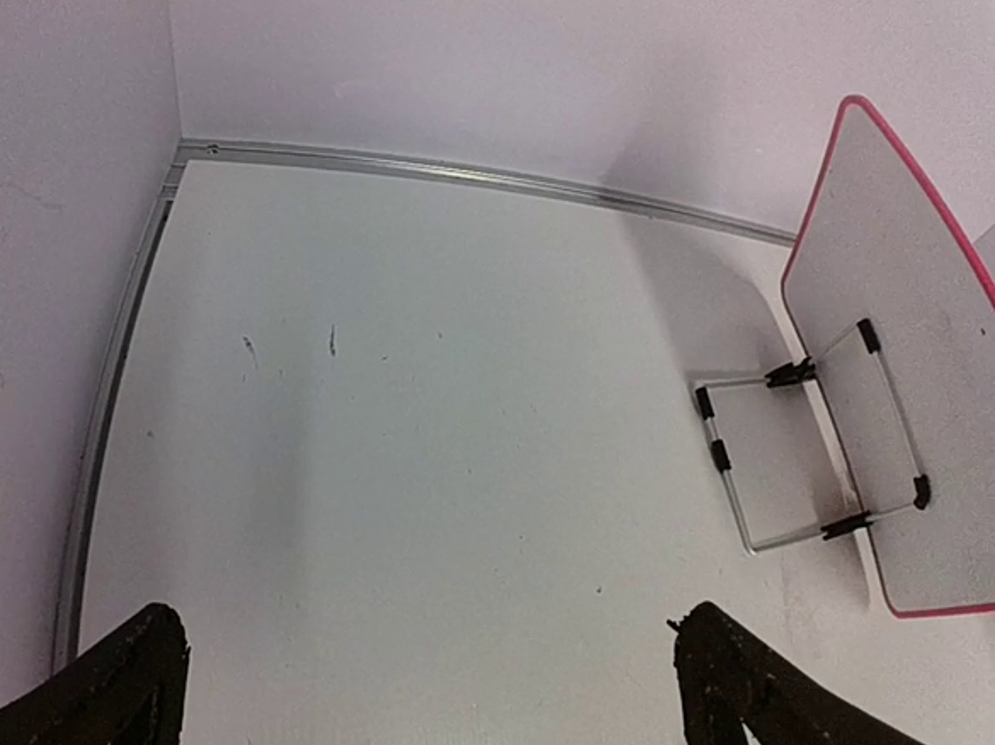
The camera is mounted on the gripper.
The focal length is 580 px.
The whiteboard at (410,477), left or right of the fingertips, and how much?

1.9 cm left

How far ahead of the fingertips is the whiteboard at (410,477), measured along the gripper's pointing direction?

about 24.8 cm

